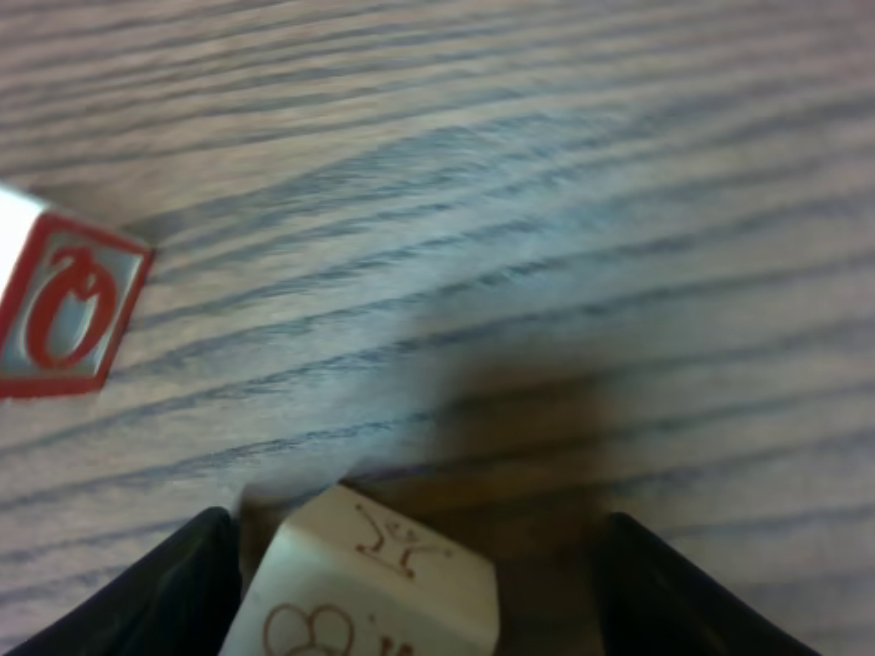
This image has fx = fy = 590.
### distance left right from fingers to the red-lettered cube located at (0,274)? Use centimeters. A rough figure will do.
It's 6cm to the left.

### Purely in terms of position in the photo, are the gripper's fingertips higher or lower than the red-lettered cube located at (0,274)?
The gripper's fingertips are lower in the photo.

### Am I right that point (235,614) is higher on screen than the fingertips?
No.

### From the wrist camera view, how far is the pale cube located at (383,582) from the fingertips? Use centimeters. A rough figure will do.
I'd put it at 2cm.

